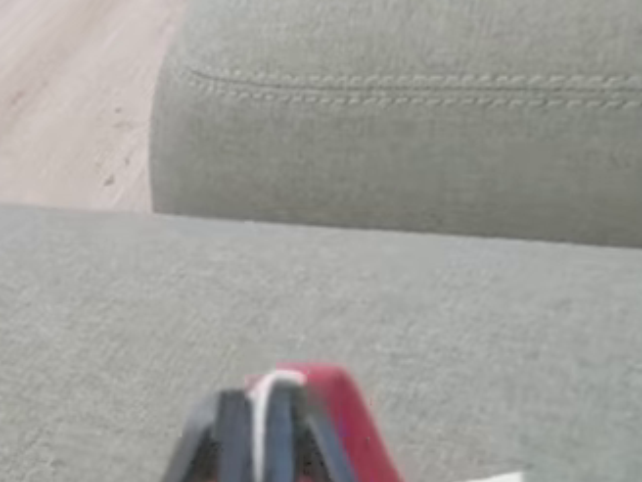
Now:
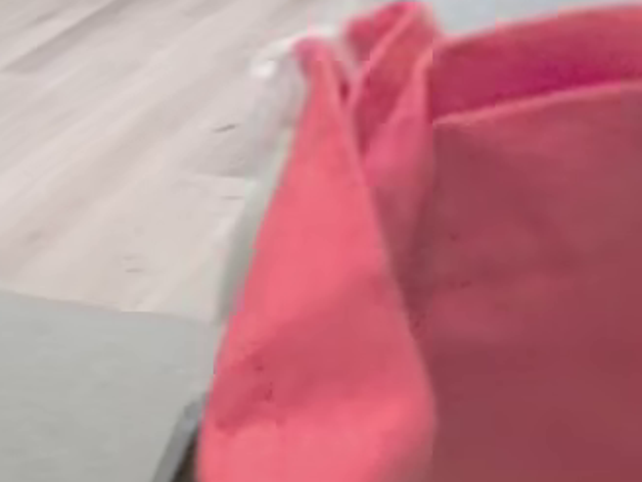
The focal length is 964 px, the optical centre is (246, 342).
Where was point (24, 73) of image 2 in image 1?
out of view
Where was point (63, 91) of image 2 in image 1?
out of view
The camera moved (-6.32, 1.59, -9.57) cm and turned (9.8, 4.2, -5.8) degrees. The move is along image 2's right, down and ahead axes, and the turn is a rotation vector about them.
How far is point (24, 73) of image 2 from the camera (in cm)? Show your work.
Same point in image 1: out of view, so can't triangulate
Estimated depth ~ 181.8 cm
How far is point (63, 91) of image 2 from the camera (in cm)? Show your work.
Same point in image 1: out of view, so can't triangulate
Estimated depth ~ 171.6 cm
